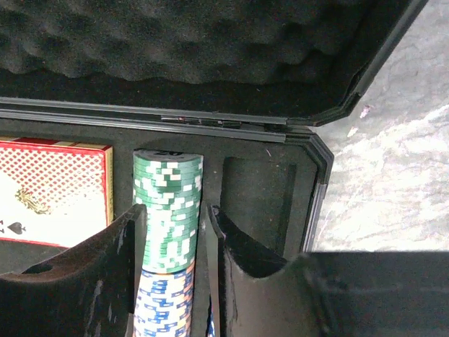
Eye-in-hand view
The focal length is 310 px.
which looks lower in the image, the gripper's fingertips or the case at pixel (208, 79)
The gripper's fingertips
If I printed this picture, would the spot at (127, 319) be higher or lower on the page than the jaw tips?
Lower
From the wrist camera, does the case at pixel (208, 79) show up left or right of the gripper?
Right
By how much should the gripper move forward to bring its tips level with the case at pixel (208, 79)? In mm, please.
Approx. 60 mm
